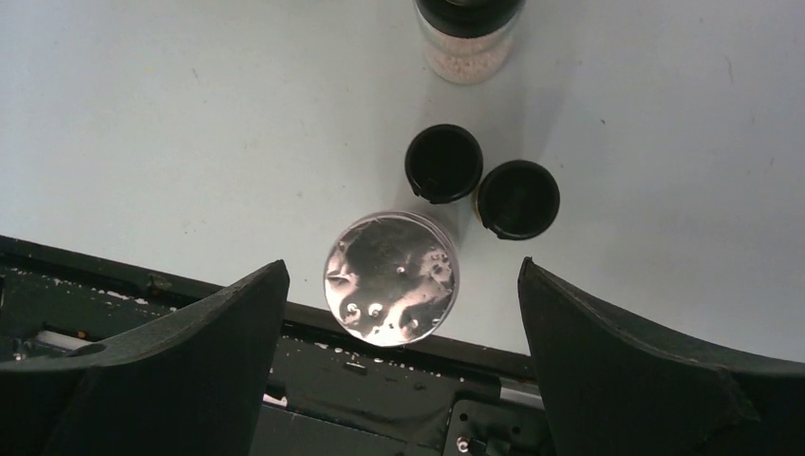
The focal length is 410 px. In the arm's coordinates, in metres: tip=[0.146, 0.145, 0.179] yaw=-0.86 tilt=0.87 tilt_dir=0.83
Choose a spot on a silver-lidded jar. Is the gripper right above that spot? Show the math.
Silver-lidded jar: at (392, 261)
Where the gripper would land: (410, 265)
Gap right in the image ≈ -0.008 m
Gap up in the image ≈ 0.002 m
Image right, in the arm's axes = (cos(yaw), sin(yaw)) = (cos(-0.86), sin(-0.86)) = (0.652, -0.758)
Image up, in the arm's axes = (-sin(yaw), cos(yaw)) = (0.758, 0.652)
Move = gap right × image right + gap up × image up = -0.008 × (0.652, -0.758) + 0.002 × (0.758, 0.652) = (-0.004, 0.007) m
Goal = tip + move = (0.146, 0.145) + (-0.004, 0.007) = (0.142, 0.152) m
Distance to move = √((-0.004)² + 0.007²) = 0.008 m
Lined up (within 0.02 m)? 0.008 < 0.02, so yes
